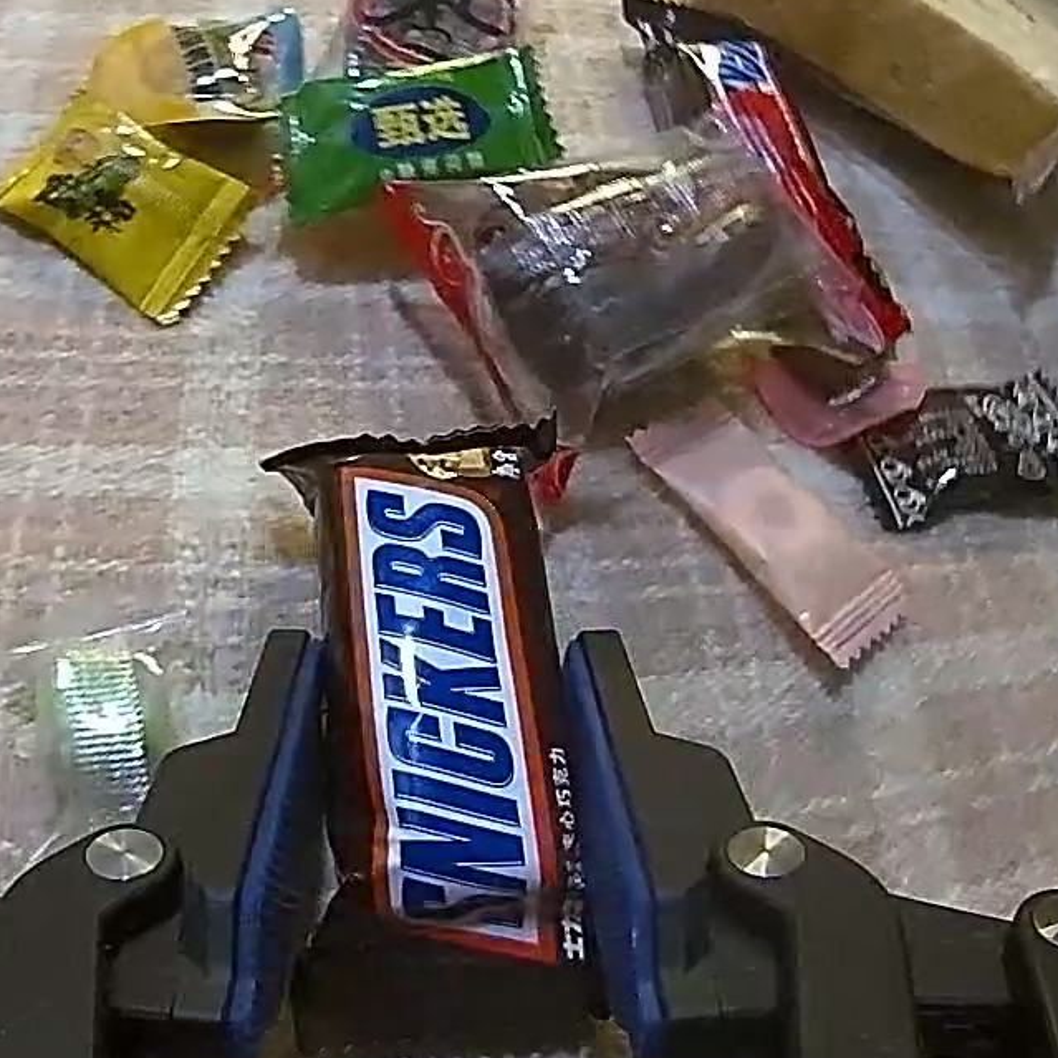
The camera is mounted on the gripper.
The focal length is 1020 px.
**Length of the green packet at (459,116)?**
4.6 cm.

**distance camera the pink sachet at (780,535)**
14.8 cm.

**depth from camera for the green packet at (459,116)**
16.7 cm.

